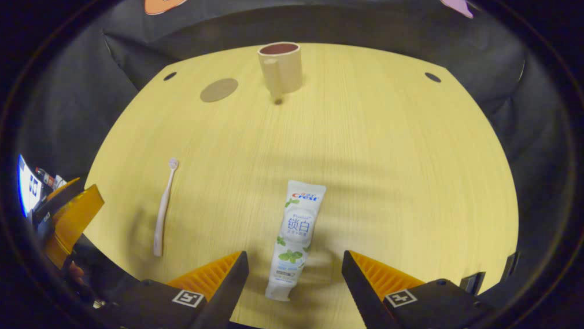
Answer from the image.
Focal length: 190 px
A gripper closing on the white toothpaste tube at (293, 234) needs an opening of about 0.036 m.
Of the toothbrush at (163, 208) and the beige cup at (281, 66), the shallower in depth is the toothbrush.
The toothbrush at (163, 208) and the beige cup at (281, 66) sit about 0.330 m from each other.
